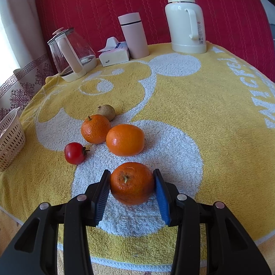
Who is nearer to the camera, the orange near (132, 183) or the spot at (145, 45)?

the orange near (132, 183)

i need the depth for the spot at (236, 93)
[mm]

172 mm

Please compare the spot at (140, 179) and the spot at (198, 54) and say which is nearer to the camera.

the spot at (140, 179)

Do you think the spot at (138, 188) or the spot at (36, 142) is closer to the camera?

the spot at (138, 188)

